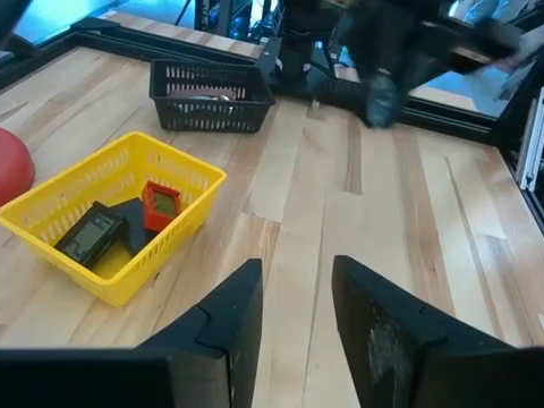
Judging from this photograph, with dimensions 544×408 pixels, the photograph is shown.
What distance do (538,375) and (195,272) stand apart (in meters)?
0.309

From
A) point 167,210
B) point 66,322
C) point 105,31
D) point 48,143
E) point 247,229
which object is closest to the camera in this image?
point 66,322

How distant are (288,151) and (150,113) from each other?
0.197m

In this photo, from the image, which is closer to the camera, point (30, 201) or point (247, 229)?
point (30, 201)

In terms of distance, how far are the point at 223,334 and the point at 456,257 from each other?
39.7 cm

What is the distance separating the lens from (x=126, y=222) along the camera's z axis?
0.323 metres

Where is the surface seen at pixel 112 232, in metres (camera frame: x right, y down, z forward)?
(-0.136, 0.025, 0.309)

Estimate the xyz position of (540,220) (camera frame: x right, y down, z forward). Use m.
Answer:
(0.348, 0.022, 0.476)

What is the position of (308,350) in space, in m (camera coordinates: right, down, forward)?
(0.029, 0.117, 0.291)

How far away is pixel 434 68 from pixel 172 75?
1.203 feet

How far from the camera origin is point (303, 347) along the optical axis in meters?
0.292

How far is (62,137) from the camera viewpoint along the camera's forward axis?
0.433 metres

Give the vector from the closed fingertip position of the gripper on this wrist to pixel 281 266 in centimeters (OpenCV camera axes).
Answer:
(0.0, 4.0, 23.8)

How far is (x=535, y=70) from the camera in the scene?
52.6 cm

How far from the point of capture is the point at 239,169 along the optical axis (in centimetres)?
44.5

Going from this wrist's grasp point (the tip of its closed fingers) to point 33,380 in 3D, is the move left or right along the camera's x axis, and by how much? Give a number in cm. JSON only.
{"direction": "left", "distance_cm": 3.2}

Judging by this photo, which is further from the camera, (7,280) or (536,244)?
(536,244)

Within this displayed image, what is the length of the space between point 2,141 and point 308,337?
0.359 m

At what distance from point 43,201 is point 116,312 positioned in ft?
0.360

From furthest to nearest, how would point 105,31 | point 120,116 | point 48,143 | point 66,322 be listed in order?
point 105,31 > point 120,116 > point 48,143 > point 66,322

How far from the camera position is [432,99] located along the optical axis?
26.21 inches

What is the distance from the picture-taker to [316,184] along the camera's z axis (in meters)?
0.450

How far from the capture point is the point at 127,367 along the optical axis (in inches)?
1.34

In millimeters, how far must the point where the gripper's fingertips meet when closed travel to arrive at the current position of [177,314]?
215

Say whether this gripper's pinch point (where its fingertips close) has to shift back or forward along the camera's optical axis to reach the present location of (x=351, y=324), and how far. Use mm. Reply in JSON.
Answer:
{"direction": "back", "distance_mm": 22}

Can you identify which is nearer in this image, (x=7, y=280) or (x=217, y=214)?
(x=7, y=280)

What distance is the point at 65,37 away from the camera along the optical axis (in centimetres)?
59.1
